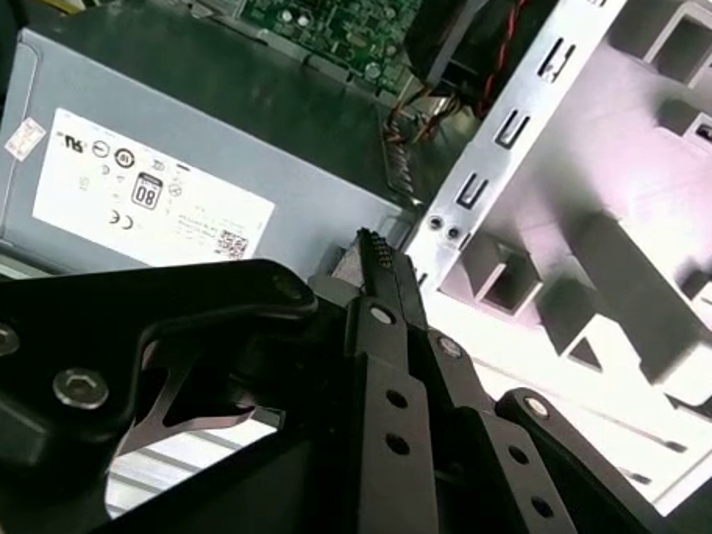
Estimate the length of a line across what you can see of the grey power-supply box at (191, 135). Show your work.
Real size ~ 14.8 cm
Edges: (0, 132), (380, 139)
Size in pixels = sqrt((380 - 0)**2 + (139 - 132)**2) = 380 px
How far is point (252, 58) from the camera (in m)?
0.291
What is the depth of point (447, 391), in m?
0.113
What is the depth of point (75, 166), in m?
0.210
